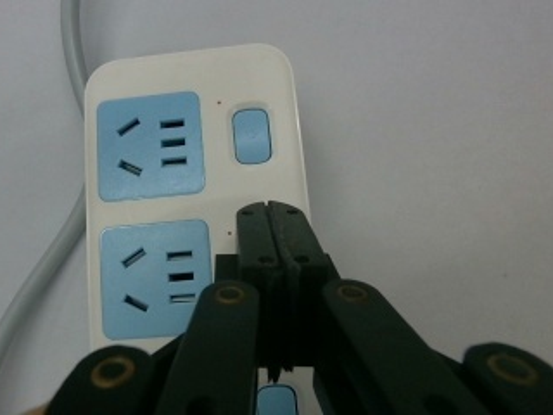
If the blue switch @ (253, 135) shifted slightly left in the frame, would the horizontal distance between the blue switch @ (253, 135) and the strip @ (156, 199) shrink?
Yes
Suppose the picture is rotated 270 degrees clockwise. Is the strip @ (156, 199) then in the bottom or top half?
Bottom
